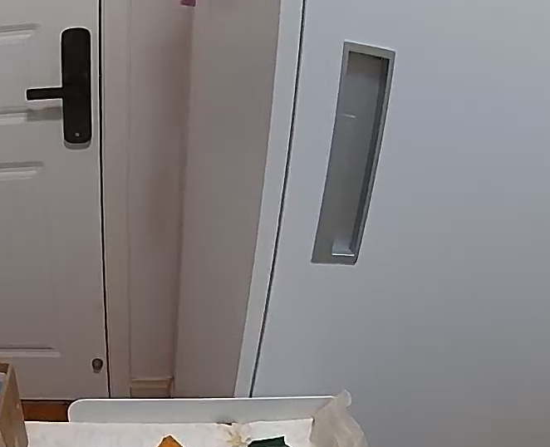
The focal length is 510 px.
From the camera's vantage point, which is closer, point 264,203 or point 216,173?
point 264,203

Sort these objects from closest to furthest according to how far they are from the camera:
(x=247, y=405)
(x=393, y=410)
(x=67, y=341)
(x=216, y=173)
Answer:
1. (x=247, y=405)
2. (x=393, y=410)
3. (x=216, y=173)
4. (x=67, y=341)

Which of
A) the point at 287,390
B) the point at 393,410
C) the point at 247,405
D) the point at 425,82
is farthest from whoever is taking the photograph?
the point at 393,410

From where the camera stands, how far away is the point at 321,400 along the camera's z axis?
1.613 feet

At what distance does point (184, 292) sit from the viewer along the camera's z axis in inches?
45.06

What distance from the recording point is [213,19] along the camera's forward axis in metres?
0.663

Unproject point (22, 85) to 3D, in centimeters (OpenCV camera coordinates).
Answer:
(-53.8, -33.9, 102.8)

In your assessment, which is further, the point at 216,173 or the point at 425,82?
the point at 216,173

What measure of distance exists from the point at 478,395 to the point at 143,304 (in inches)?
37.37

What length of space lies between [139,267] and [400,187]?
954 mm

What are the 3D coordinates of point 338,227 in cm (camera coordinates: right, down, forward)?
(5.7, 0.2, 45.7)

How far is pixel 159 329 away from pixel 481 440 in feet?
3.109

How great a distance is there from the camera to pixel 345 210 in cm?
45.1

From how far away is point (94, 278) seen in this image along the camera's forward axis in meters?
1.258

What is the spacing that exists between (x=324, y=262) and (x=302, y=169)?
92mm

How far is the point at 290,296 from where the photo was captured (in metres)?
0.475

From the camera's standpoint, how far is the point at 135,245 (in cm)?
124.9

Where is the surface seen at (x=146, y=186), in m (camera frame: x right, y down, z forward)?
(-0.300, -0.093, 1.197)

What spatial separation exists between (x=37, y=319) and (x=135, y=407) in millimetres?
969

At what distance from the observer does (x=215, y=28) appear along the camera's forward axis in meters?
0.661

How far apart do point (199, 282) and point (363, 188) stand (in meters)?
0.452

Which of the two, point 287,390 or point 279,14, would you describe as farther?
point 287,390

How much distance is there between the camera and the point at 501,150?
46.6cm
